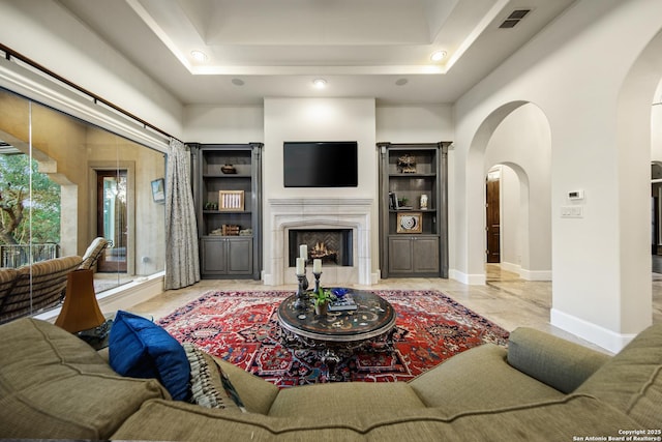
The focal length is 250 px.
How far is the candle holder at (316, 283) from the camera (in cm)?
203.1
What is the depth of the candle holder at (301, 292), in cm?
205.5
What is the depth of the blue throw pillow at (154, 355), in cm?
65.8
